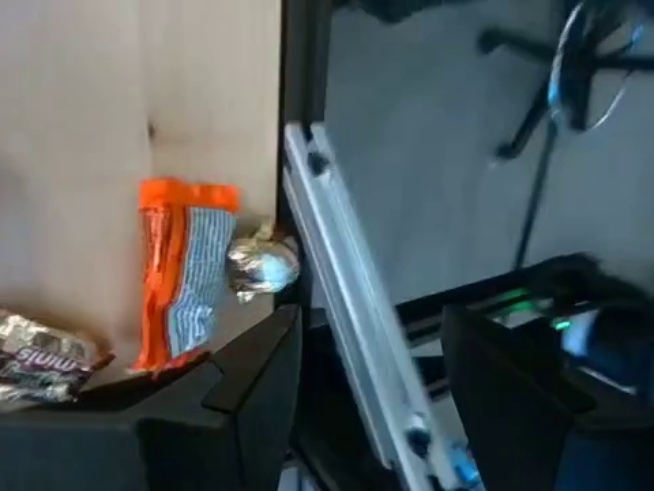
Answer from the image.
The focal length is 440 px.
(1) Looking at this image, is the silver bar at (22, 358) placed to the right or the left of the flat orange packet at (183, 273)?
Solution: left
(2) The foil ball at (262, 262) stays where it is. Does the silver bar at (22, 358) need to be moved left or right to reach it?
Solution: right
(3) For moving the foil ball at (262, 262) to the silver bar at (22, 358), state the direction in the image: up or down.
Solution: down
(4) Compared to the flat orange packet at (183, 273), which way vertically is the silver bar at (22, 358) in the image, down or up?
Solution: down
(5) Is it true that advancing the gripper 3.7 centimetres would make its fingertips undershoot the foil ball at (262, 262)? True or false?
Solution: true
